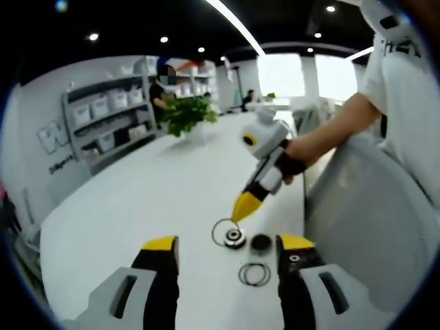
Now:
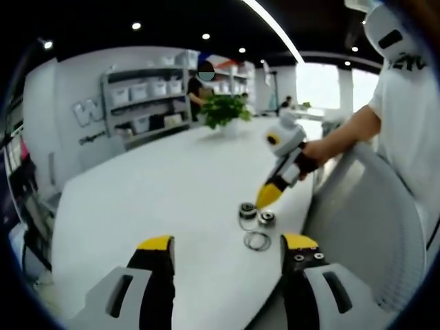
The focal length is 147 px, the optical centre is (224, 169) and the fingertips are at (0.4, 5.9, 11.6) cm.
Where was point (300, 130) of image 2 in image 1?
[281, 126]
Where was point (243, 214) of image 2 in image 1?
[230, 244]
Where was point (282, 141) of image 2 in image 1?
[261, 140]
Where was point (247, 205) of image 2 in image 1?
[233, 233]
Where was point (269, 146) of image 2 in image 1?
[247, 147]
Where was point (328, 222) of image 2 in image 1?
[326, 230]
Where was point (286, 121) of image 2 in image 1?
[264, 117]
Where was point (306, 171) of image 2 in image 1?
[292, 174]
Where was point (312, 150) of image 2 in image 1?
[297, 149]
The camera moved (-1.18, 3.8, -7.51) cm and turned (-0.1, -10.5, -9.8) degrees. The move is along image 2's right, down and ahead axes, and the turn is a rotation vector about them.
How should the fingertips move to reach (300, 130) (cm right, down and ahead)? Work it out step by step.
In image 1: (281, 126)
Lens distortion: too large to triangulate
Estimated depth ~ 24.9 cm
Right of the camera ~ 14.7 cm
Down from the camera ~ -7.4 cm
From the fingertips = (right, down, depth) - fingertips = (14.7, -7.4, 24.9) - (0.4, 5.9, 11.6) = (14.3, -13.3, 13.3) cm
If I closed now, would that point be between the fingertips? no
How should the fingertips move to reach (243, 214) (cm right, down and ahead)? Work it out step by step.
In image 1: (230, 244)
Lens distortion: too large to triangulate
Estimated depth ~ 30.8 cm
Right of the camera ~ 4.3 cm
Down from the camera ~ 9.9 cm
From the fingertips = (right, down, depth) - fingertips = (4.3, 9.9, 30.8) - (0.4, 5.9, 11.6) = (3.9, 4.0, 19.2) cm
If I closed now, would that point be between the fingertips? no
